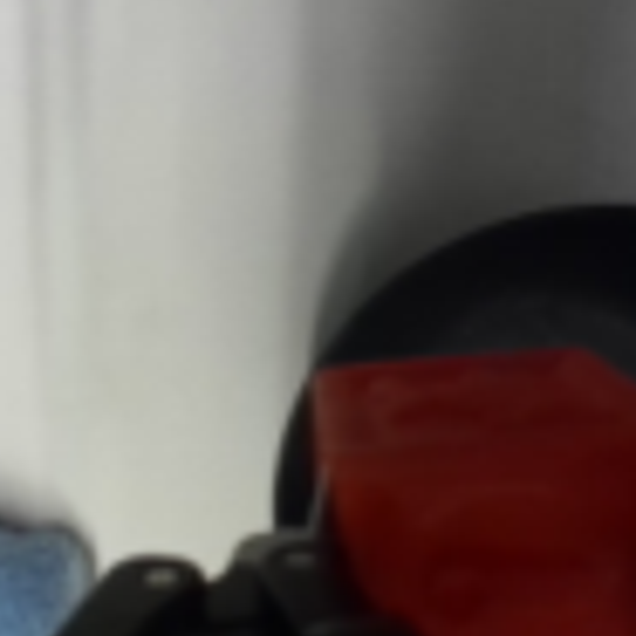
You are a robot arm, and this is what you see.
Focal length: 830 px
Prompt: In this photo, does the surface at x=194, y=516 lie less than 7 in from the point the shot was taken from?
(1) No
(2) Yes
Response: 1

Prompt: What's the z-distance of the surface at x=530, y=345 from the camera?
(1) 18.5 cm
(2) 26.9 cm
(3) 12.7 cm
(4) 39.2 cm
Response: 2

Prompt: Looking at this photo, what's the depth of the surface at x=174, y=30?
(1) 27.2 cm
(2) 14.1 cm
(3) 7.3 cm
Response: 1

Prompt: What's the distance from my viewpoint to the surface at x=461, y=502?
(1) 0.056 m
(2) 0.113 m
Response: 2

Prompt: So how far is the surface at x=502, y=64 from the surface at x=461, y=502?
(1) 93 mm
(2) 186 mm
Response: 2

